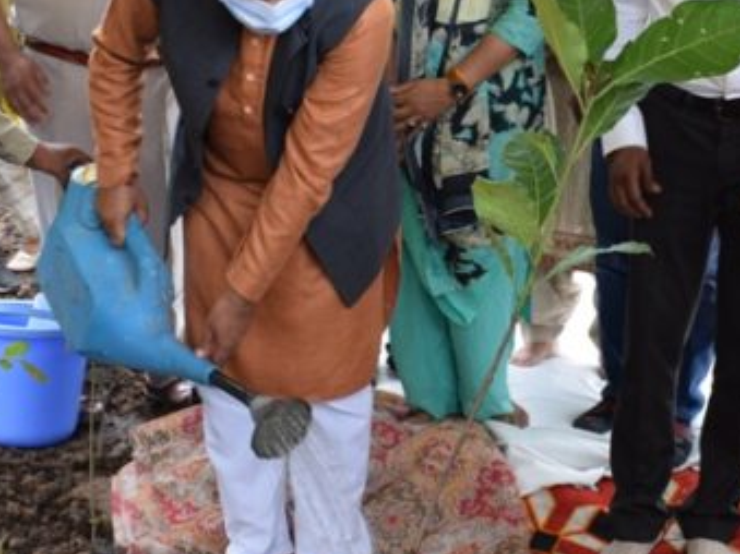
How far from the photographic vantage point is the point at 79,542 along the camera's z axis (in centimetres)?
354

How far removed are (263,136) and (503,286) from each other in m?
1.09

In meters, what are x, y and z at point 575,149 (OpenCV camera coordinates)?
(0.28, -0.18, 2.16)

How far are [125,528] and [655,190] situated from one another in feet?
4.34

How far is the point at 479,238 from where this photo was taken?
368 cm

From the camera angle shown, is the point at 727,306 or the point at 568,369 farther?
the point at 568,369

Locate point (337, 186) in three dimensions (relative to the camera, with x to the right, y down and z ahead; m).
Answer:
(-0.06, -0.17, 2.91)

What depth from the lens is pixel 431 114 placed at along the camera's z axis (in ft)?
11.3

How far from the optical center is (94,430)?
4150 mm

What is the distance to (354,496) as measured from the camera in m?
3.16

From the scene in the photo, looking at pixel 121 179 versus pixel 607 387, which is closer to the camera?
pixel 121 179

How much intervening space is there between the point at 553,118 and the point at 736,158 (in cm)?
93

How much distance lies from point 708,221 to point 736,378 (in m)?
0.33

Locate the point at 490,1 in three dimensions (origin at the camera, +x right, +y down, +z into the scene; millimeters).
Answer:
(264, -610, 3452)

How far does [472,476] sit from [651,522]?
43 cm

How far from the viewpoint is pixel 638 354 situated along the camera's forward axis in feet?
10.6

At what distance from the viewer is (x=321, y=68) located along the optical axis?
9.08 feet

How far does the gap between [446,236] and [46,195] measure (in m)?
1.21

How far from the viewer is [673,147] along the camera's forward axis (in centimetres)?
311

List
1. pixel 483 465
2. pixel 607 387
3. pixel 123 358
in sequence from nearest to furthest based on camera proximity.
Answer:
pixel 123 358
pixel 483 465
pixel 607 387

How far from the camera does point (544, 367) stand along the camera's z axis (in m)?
4.56

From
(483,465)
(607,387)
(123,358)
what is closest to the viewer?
(123,358)
